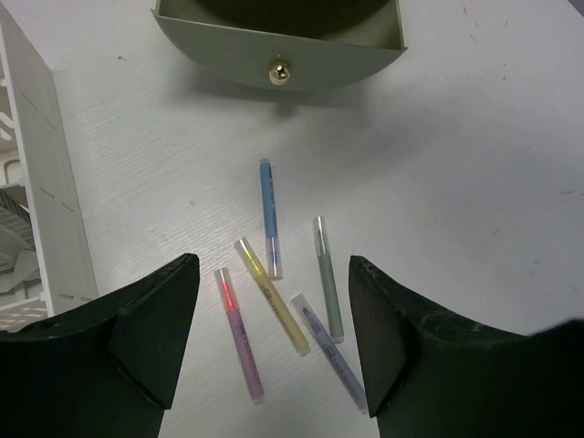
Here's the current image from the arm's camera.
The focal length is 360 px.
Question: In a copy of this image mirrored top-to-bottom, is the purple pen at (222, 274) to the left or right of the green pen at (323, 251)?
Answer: left

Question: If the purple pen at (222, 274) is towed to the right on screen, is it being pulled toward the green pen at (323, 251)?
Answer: yes

